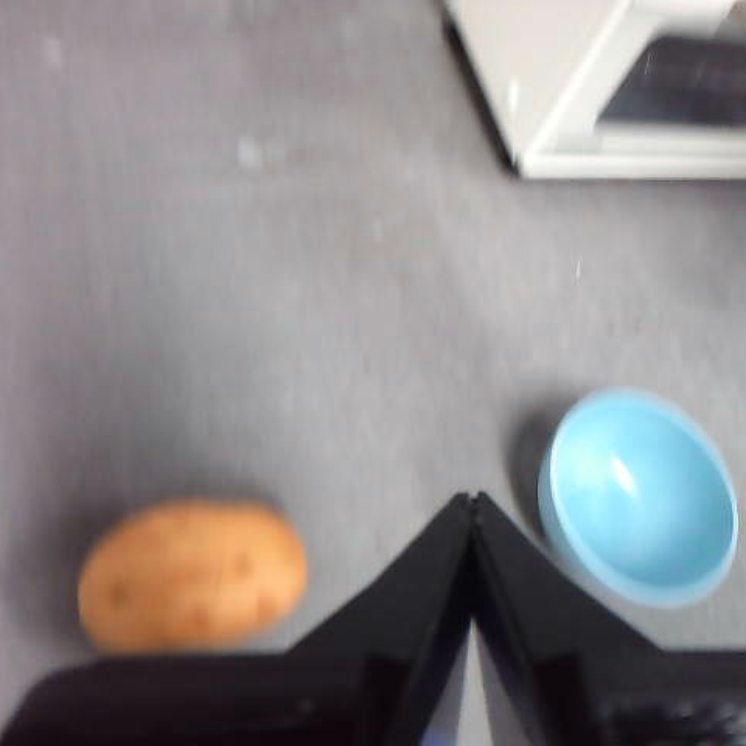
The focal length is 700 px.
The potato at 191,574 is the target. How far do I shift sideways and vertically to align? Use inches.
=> left by 4.6 in, down by 4.3 in
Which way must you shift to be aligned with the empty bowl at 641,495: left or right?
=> right
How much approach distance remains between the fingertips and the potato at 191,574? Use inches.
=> approx. 5.6 in
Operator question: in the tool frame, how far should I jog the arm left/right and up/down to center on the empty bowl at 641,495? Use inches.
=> right by 4.2 in, down by 6.2 in
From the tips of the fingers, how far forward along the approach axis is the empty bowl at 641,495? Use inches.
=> approx. 11.4 in
